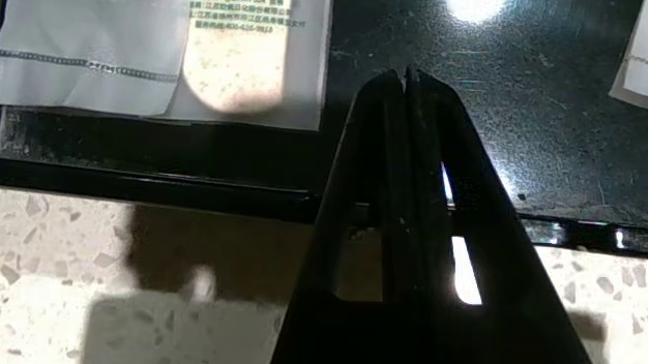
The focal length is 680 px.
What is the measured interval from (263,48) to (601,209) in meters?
0.085

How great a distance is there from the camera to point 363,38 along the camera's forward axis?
0.513 feet

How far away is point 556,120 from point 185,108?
0.086 meters

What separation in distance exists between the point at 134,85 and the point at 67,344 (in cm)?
6.0

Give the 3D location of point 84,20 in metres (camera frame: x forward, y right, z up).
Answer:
(0.157, -0.056, 0.038)

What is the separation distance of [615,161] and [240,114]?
86 millimetres

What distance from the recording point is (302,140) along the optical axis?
0.509 feet

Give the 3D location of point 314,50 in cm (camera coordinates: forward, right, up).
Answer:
(15.6, -0.2, 3.2)

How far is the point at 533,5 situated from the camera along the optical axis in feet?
0.511

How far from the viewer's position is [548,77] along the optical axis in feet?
0.502

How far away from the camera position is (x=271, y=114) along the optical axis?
0.156 m

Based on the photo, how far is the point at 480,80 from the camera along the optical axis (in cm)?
15.4

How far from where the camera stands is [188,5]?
0.157 metres

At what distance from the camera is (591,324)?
0.146 m

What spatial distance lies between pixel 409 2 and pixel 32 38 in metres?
0.089

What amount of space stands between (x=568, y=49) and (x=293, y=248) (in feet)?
0.260

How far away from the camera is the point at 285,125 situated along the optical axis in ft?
0.510

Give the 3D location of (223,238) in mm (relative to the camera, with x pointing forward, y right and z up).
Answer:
(154, -23, -12)
